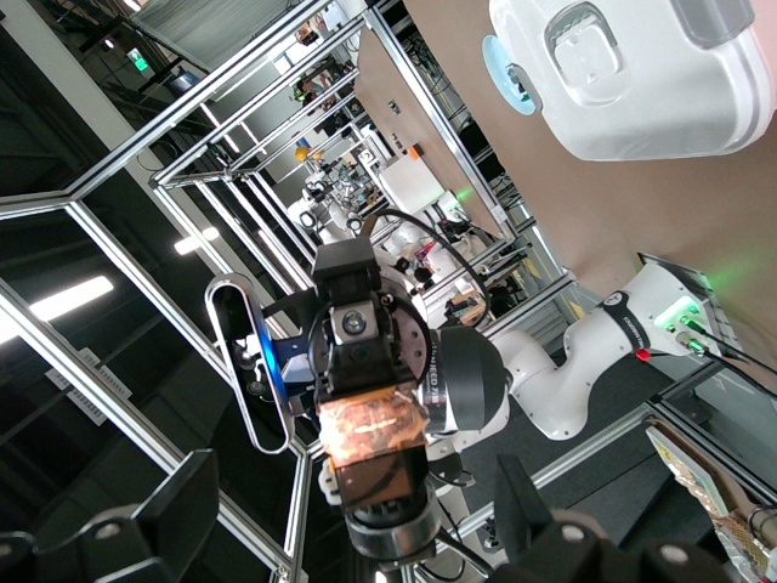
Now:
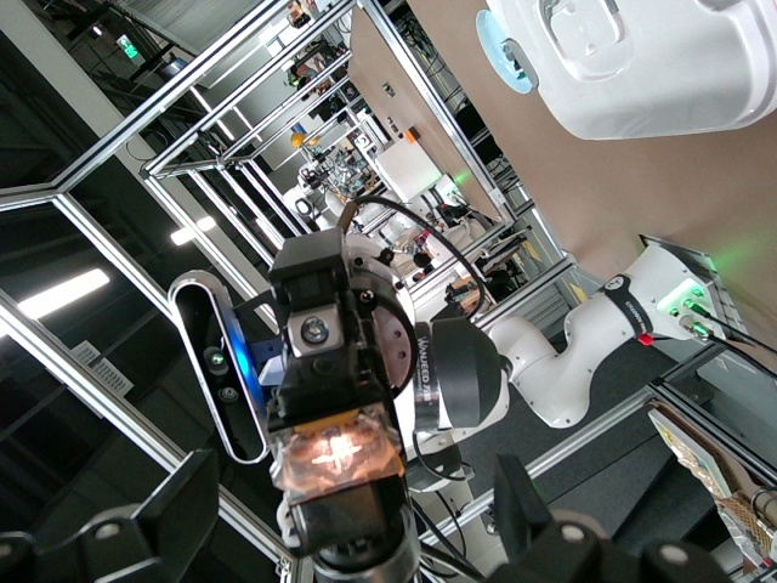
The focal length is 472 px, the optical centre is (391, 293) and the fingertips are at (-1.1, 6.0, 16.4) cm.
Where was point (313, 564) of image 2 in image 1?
[346, 524]
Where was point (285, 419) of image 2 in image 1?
[333, 394]
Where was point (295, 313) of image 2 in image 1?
[336, 308]
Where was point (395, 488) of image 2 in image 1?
[421, 459]
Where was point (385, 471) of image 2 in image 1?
[415, 441]
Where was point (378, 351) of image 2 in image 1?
[398, 346]
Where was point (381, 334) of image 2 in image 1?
[401, 333]
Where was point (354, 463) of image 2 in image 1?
[389, 433]
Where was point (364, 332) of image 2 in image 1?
[393, 327]
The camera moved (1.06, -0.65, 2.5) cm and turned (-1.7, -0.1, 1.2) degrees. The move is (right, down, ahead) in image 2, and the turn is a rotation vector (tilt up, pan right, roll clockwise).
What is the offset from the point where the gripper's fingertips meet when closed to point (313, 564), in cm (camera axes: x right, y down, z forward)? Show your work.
In image 1: (346, 524)
Lens distortion: small
With the camera's turn undone = (346, 524) rotated by (1.7, 0.1, -1.2) degrees = (352, 508)
Disparity in y = 508 - 564 = -56 px
Pixels from centre = 508 - 293 = 215 px
Depth = (focal length * move down - pixels from centre * move ahead) / disparity = (472 * (-0.65) - 215 * 2.5) / (-56) = (-306.8 - 537.5) / (-56) = -844.3 / (-56) = 15.1 cm
Right of the camera = (x - centre x) * depth / focal length = (313 - 391) * 15.1 / 472 = -2.5 cm
Down from the camera = (y - centre y) * depth / focal length = (564 - 293) * 15.1 / 472 = 8.7 cm
Offset = (right, down, depth) - fingertips = (-2.5, 8.7, 15.1) - (-1.1, 6.0, 16.4) = (-1.4, 2.7, -1.3) cm
Is that point where the fingertips would close? no
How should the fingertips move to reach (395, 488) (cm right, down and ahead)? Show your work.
In image 1: (421, 459)
Lens distortion: small
With the camera's turn undone = (421, 459) rotated by (1.7, 0.1, -1.2) degrees = (425, 443)
Disparity in y = 443 - 488 = -45 px
Pixels from centre = 443 - 293 = 150 px
Depth = (focal length * move down - pixels from centre * move ahead) / disparity = (472 * (-0.65) - 150 * 2.5) / (-45) = (-306.8 - 375) / (-45) = -681.8 / (-45) = 15.2 cm
Right of the camera = (x - centre x) * depth / focal length = (395 - 391) * 15.2 / 472 = 0.1 cm
Down from the camera = (y - centre y) * depth / focal length = (488 - 293) * 15.2 / 472 = 6.3 cm
Offset = (right, down, depth) - fingertips = (0.1, 6.3, 15.2) - (-1.1, 6.0, 16.4) = (1.2, 0.3, -1.2) cm
Is that point where the fingertips would close? yes
